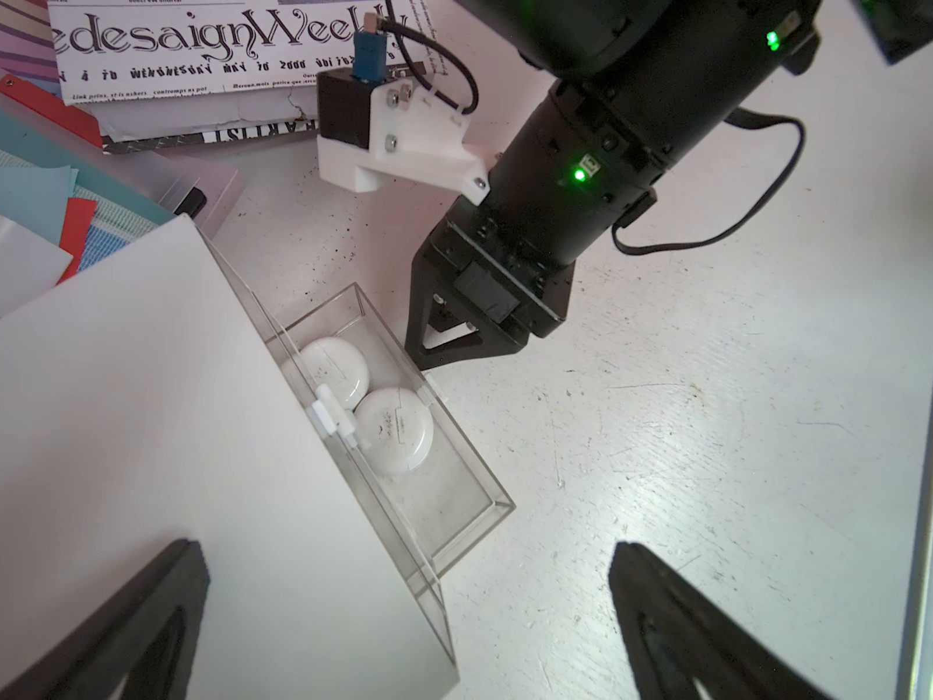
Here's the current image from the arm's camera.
1. Can you tell me the distance from the gripper's fingers to the newspaper at pixel (228, 48) in millimeters?
approximately 324 mm
